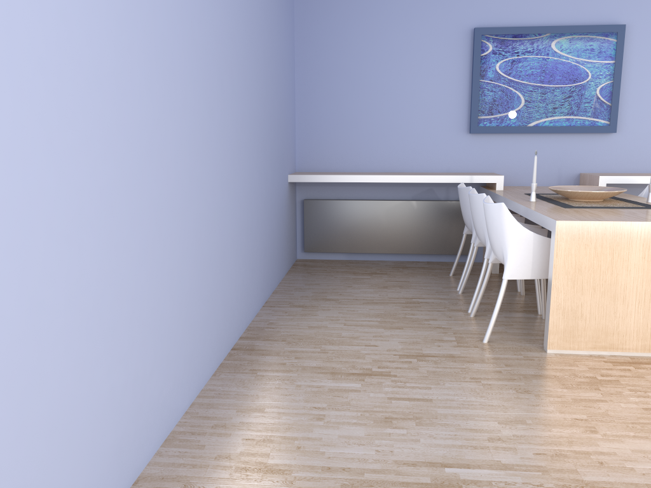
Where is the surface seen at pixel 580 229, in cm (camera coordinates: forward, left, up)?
(290, -131, 7)

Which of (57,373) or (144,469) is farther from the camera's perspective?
(144,469)

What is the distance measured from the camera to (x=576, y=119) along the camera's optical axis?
195 inches

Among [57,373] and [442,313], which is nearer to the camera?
[57,373]

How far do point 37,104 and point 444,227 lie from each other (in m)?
4.28

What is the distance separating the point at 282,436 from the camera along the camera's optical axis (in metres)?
2.17

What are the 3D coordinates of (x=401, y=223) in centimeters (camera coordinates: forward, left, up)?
(525, -71, 19)

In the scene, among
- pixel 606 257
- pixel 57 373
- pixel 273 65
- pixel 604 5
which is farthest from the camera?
pixel 604 5

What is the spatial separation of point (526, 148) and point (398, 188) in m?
1.20

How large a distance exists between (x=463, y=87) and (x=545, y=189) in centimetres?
117

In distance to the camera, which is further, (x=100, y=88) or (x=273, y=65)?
(x=273, y=65)

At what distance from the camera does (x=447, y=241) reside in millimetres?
5234

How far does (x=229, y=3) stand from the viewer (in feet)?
9.71

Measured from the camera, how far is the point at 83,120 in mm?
1531

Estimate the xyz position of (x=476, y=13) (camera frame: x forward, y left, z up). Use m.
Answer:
(4.93, -1.32, 2.02)

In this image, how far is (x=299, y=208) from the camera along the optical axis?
5393mm

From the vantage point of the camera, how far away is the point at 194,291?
247cm

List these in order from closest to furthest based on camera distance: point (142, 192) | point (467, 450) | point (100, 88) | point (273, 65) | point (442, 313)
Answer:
1. point (100, 88)
2. point (142, 192)
3. point (467, 450)
4. point (442, 313)
5. point (273, 65)

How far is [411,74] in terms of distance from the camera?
200 inches

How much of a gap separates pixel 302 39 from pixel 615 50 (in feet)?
8.90

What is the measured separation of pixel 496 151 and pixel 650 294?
2.47m

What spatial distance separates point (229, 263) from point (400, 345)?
41.2 inches

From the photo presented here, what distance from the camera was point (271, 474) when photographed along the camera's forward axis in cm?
192
